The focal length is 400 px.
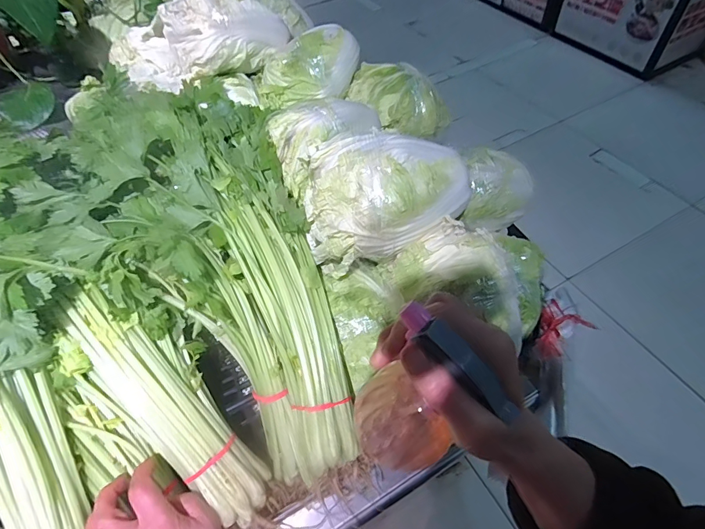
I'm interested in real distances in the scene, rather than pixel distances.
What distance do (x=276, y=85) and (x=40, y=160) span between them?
0.332m

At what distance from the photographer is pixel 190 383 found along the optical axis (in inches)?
17.89

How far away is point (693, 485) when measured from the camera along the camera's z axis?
138.6cm

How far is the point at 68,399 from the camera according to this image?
1.412 feet

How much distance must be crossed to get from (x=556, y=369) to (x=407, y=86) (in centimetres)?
50.5

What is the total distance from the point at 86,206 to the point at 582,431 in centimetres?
179.0

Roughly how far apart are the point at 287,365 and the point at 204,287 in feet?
0.429

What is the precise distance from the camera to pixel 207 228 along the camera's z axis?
0.466 m

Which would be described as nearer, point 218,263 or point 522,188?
point 218,263

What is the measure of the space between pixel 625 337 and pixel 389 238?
5.137 feet

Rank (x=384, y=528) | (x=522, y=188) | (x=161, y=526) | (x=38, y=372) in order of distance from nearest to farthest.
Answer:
(x=161, y=526), (x=38, y=372), (x=522, y=188), (x=384, y=528)

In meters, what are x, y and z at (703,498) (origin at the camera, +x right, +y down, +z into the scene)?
(1.216, 0.810, 1.372)

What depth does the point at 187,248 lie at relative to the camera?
1.361 feet

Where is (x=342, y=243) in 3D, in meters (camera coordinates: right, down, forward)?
(-0.011, -0.023, 0.443)

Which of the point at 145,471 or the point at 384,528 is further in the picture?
the point at 384,528

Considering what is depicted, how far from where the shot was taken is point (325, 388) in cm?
43.8

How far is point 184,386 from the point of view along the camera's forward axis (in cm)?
44.6

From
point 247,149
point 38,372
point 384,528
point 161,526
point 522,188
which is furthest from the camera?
point 384,528

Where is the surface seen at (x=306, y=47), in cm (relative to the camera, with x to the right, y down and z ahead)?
(-7.3, -34.2, 62.7)

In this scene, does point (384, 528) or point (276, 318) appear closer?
point (276, 318)

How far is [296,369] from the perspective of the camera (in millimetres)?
442

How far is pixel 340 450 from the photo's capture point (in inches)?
16.89

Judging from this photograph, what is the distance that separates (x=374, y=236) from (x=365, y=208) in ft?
0.108
